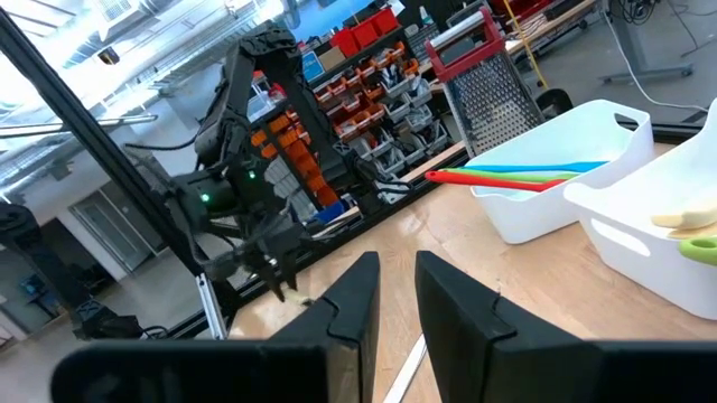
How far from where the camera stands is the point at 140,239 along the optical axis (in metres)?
4.590

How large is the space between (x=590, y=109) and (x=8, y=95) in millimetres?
4807

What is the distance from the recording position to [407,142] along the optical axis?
7.961 ft

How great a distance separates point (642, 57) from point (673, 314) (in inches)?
127.41

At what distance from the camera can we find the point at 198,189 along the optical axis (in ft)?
1.496

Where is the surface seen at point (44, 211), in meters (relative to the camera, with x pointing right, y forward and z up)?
(-3.756, 4.266, -0.077)

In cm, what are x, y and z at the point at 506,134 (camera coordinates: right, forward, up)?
(25.3, 62.3, 12.0)

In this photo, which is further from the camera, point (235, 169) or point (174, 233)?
point (174, 233)

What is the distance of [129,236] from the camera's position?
454.3cm

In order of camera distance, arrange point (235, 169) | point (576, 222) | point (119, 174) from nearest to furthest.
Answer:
point (576, 222)
point (235, 169)
point (119, 174)

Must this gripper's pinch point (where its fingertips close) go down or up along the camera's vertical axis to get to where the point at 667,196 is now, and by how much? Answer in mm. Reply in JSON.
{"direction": "up", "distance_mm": 26}

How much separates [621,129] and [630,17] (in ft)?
9.618

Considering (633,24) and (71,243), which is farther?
(71,243)

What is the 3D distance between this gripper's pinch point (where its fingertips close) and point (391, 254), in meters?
0.507

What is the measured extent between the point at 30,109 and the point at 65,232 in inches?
58.08

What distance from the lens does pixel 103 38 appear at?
11.595 ft

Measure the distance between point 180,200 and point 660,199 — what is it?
530 mm

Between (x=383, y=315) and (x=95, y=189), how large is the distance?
16.647ft

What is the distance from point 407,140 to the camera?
7.963ft

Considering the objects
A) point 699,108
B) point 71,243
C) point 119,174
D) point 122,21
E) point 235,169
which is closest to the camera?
point 235,169

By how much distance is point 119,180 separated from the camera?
66.6 cm

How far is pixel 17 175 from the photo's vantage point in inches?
163.07

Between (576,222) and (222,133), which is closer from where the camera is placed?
(576,222)

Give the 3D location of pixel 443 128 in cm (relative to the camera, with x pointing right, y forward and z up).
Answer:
(54.2, 236.2, 49.8)

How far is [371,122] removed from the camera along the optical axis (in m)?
2.333

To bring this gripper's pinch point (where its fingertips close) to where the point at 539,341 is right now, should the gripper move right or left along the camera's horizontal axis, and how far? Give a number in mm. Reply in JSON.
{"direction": "right", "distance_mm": 18}

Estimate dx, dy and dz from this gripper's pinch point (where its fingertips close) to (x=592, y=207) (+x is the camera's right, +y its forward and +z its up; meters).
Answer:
(0.185, 0.195, 0.016)
